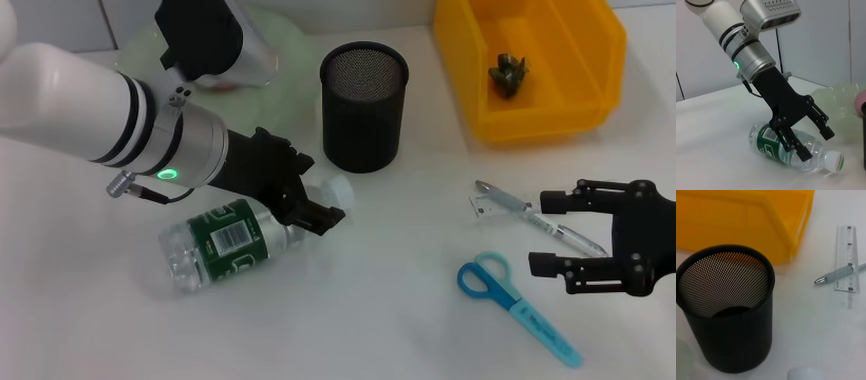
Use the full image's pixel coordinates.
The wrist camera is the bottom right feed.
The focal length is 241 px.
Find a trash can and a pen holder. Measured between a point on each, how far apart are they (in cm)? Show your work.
Trash can: pixel (734, 336), depth ≈ 19.1 cm
Pen holder: pixel (727, 308), depth ≈ 28.5 cm
Gap across the image ≈ 2.2 cm
Depth gap = 28.5 - 19.1 = 9.4 cm
Distance = √(gap across the image² + depth gap²) = √(2.2² + 9.4²) = 9.7 cm
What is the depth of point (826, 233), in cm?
39.4
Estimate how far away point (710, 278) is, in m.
0.239
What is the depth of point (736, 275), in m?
0.246
